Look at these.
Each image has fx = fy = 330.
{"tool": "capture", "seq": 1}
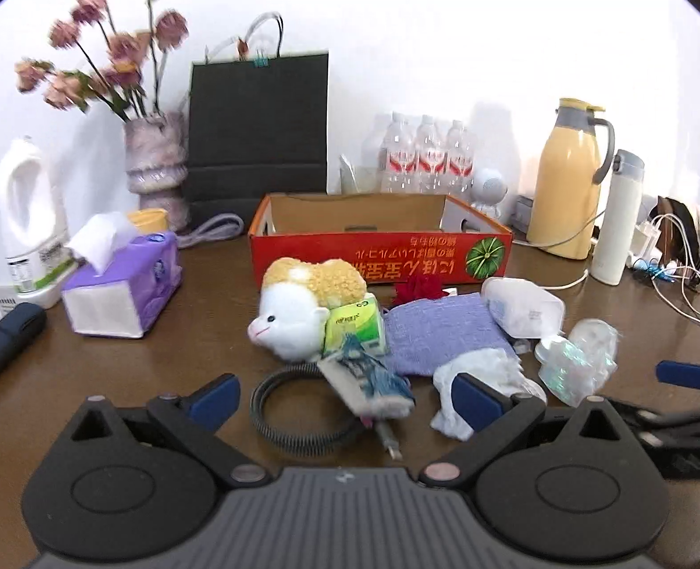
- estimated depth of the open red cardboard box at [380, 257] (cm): 38.1
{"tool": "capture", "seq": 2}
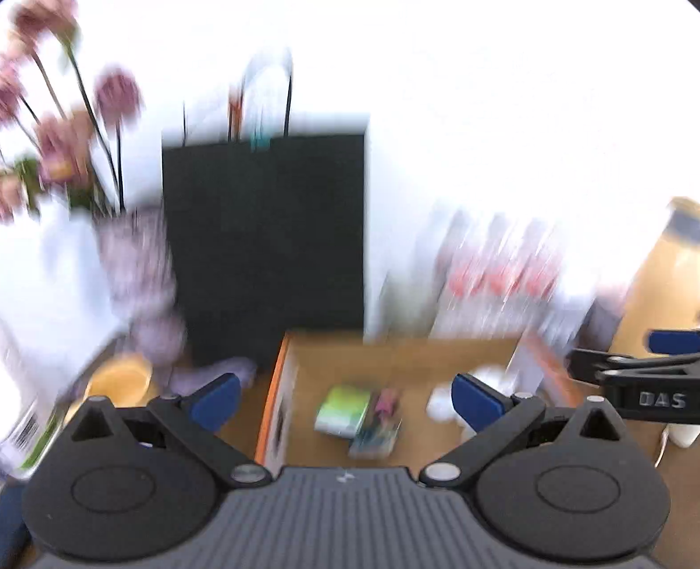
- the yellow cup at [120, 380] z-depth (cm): 32.8
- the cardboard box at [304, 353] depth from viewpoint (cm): 41.9
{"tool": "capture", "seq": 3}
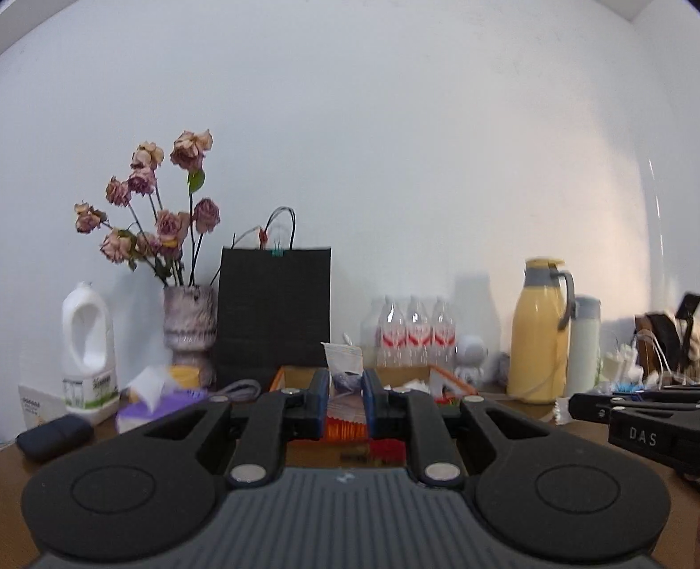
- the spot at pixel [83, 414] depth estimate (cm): 38.3
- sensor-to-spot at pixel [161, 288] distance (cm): 80.2
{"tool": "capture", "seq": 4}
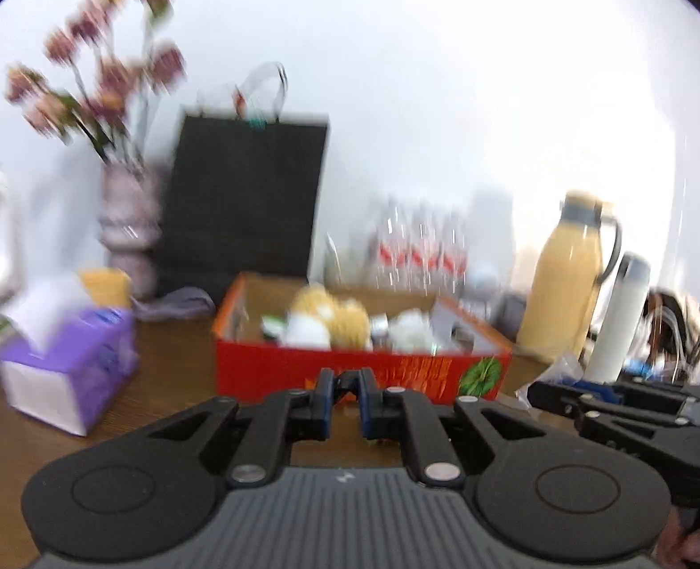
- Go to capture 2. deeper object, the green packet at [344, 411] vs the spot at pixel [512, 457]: green packet at [344, 411]
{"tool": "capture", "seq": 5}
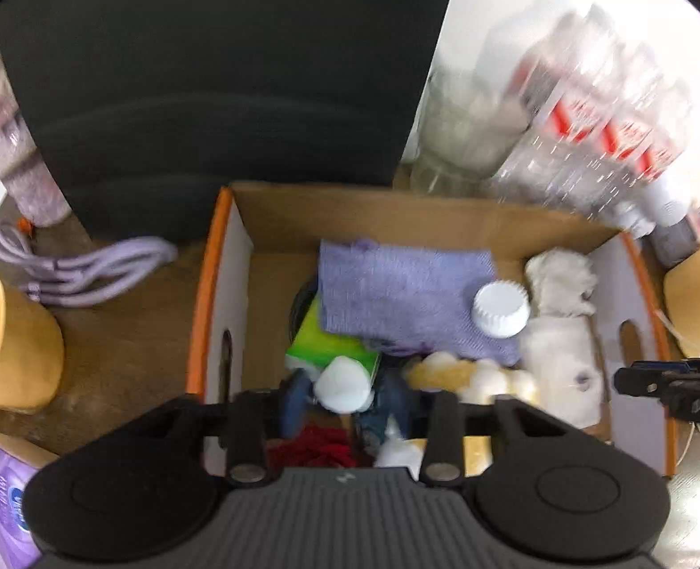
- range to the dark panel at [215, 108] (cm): 15.1
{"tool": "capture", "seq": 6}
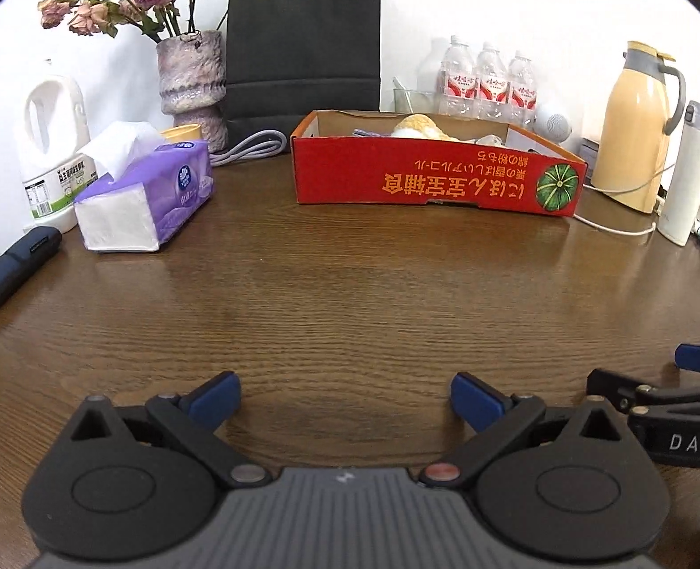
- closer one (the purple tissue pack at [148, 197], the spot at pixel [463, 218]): purple tissue pack at [148, 197]
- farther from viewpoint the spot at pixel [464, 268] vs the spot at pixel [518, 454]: spot at pixel [464, 268]
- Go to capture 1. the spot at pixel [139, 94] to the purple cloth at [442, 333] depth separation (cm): 14.0
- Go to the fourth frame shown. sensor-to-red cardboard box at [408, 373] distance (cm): 33.1
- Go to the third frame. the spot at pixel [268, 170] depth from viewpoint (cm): 81.5
